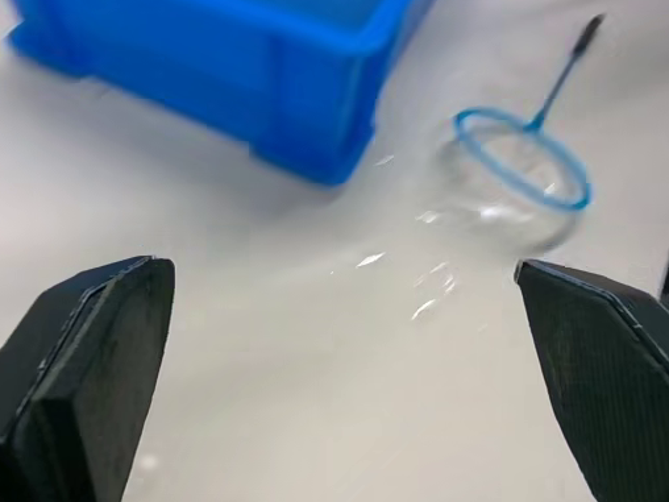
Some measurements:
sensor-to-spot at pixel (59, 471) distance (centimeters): 6
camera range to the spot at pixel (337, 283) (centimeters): 23
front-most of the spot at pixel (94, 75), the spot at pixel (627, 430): spot at pixel (627, 430)
